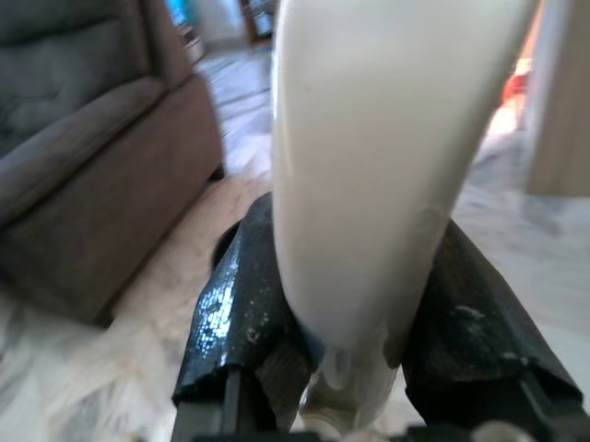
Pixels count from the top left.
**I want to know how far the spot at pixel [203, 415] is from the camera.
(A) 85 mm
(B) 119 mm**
A

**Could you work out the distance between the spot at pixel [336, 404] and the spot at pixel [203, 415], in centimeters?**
3.1 cm

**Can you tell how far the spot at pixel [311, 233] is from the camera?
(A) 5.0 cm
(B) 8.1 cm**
B

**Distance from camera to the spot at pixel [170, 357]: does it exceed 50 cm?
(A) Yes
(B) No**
A

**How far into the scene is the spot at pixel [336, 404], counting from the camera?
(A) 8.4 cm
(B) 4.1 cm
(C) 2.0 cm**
A

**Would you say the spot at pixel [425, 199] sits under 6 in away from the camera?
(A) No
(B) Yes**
B

